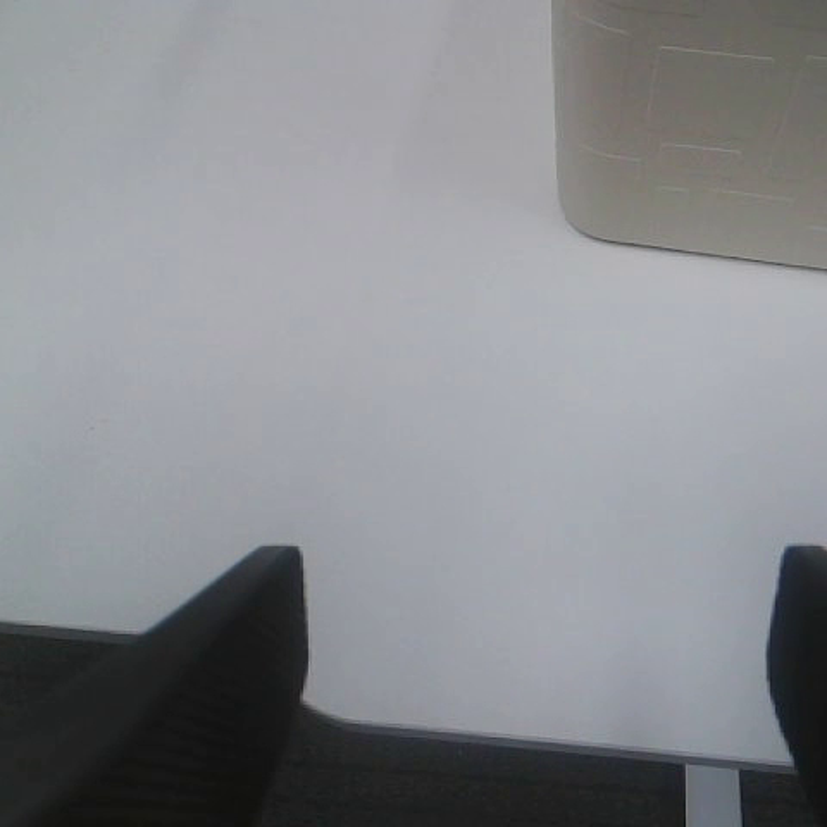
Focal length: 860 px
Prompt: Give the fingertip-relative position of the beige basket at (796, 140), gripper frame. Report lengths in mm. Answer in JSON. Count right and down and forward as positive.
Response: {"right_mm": 108, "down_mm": -40, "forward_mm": 254}

